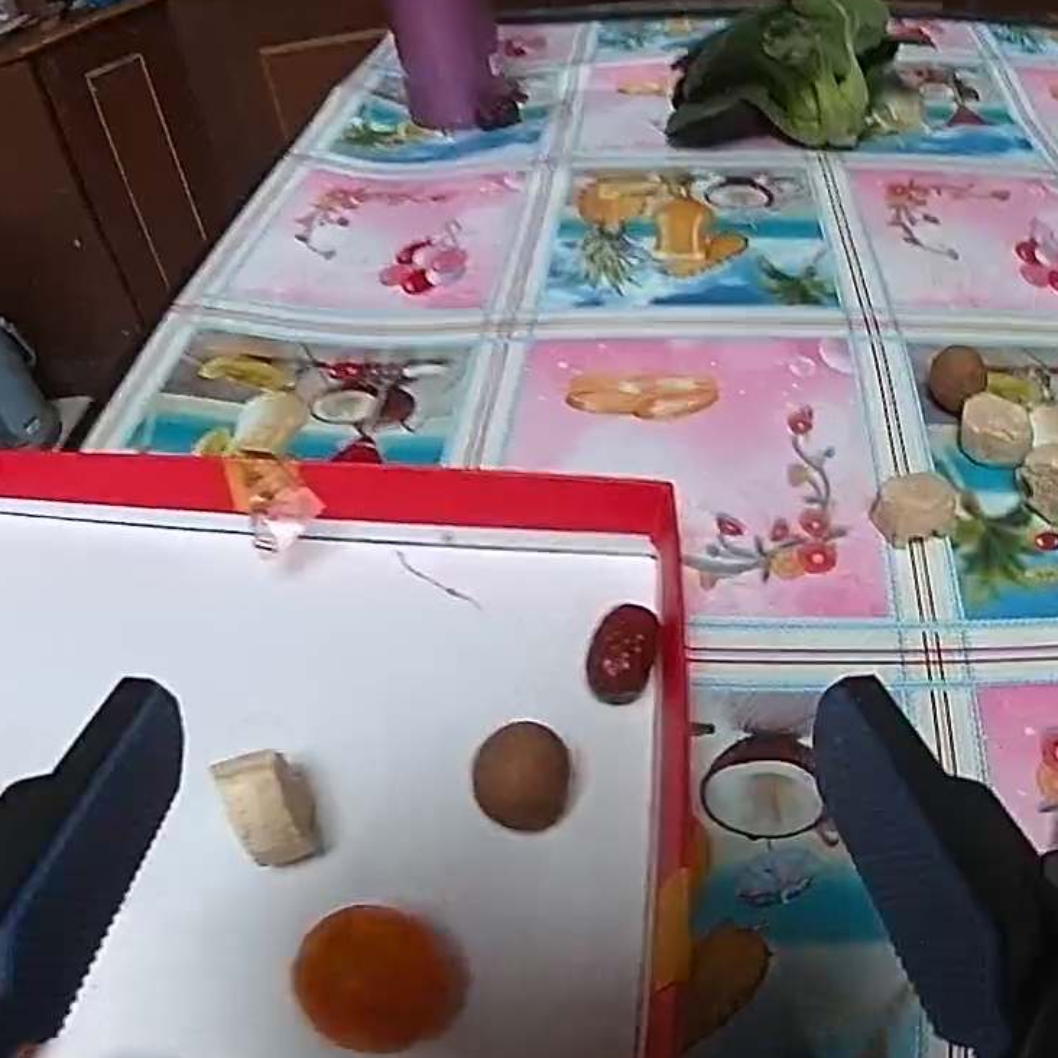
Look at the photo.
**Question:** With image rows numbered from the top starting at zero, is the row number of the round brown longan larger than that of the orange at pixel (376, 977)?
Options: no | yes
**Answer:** no

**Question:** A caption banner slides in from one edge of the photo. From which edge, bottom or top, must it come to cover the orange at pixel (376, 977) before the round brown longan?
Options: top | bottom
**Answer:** bottom

